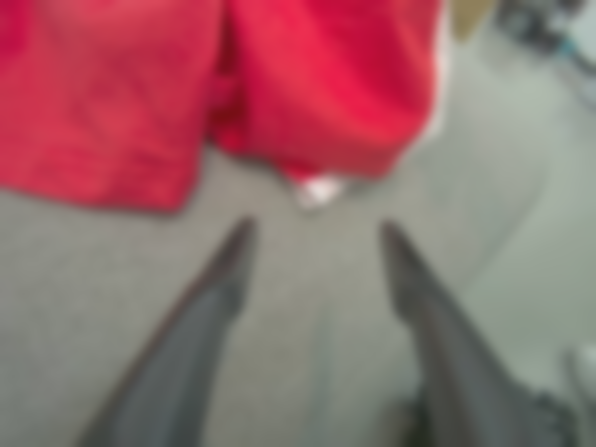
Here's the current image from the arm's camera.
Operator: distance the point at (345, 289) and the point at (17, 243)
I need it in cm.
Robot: around 14.2 centimetres
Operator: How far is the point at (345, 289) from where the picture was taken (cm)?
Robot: around 16.8 centimetres
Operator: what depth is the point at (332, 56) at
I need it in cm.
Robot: around 13.9 centimetres
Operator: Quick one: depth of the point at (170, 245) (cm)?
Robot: around 13.3 centimetres
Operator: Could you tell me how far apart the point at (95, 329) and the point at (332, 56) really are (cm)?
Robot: around 14.8 centimetres
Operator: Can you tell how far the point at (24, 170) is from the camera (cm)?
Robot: around 11.6 centimetres
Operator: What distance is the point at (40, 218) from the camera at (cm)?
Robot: around 11.5 centimetres
